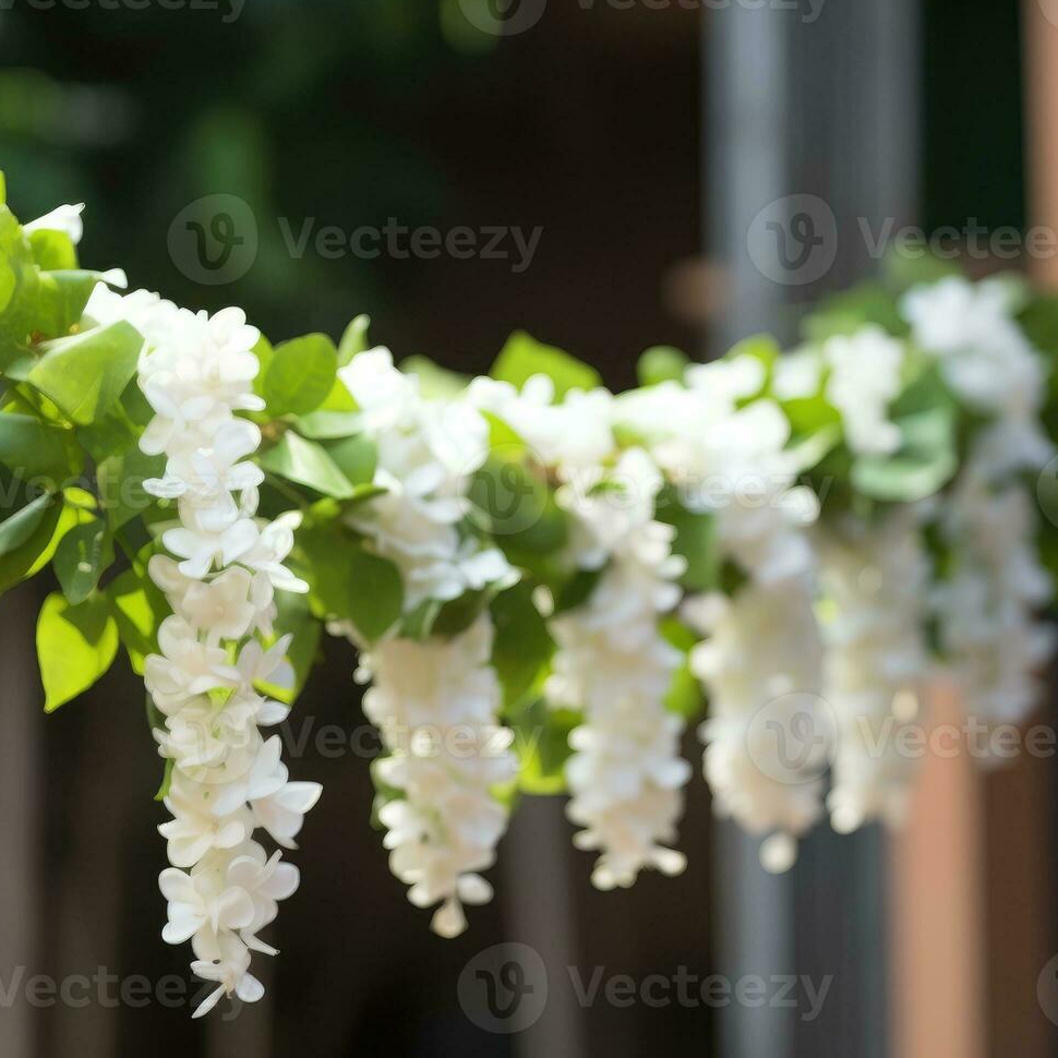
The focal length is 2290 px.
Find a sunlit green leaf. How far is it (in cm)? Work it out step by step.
Pixel: (73, 647)
Opposite edges: (52, 710), (93, 596)
Apparent span = sqrt((93 - 52)^2 + (710 - 596)^2) = 121 px
True span ≈ 5.1 cm
Distance = focal length * true span / apparent span = 2290 * 5.1 / 121 = 96.5 cm
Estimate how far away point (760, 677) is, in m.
1.23
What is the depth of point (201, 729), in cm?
87.7
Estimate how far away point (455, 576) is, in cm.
99.2
